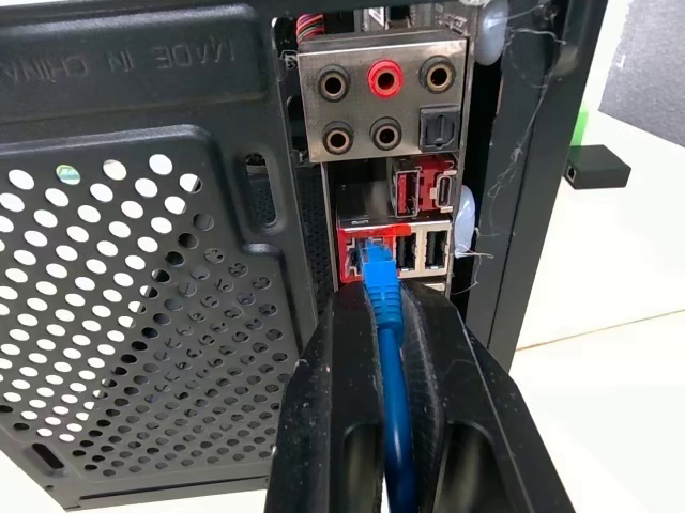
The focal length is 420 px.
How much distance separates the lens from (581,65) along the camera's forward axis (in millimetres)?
93

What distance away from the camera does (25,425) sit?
15.0 cm

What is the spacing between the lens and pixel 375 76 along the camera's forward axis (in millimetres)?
91

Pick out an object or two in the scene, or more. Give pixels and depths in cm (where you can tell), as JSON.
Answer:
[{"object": "port", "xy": [352, 257], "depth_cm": 12.2}, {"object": "blue ethernet cable", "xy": [386, 352]}]

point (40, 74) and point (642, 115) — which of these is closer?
point (40, 74)

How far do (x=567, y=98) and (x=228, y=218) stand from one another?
0.087 m

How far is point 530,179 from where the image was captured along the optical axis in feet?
0.358

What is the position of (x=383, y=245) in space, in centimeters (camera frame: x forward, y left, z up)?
(11.7, -1.3, 0.3)

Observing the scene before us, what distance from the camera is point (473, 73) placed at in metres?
0.096

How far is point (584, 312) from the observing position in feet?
0.851

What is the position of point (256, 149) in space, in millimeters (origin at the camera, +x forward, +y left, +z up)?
(99, 19, 25)

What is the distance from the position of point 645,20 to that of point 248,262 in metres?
0.653

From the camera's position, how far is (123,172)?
0.097m

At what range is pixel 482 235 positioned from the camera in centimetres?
11.9

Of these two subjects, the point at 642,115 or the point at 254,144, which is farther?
the point at 642,115

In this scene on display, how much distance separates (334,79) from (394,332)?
5.6 centimetres

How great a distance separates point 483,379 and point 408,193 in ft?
0.198

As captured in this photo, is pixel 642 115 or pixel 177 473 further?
pixel 642 115
